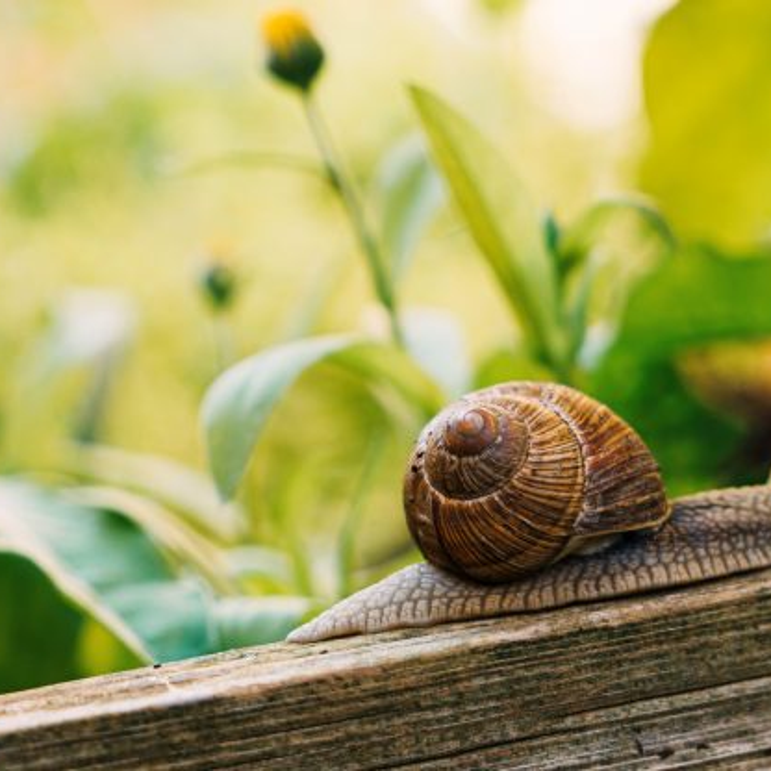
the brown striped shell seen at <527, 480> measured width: 3.9cm
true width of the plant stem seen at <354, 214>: 0.3cm
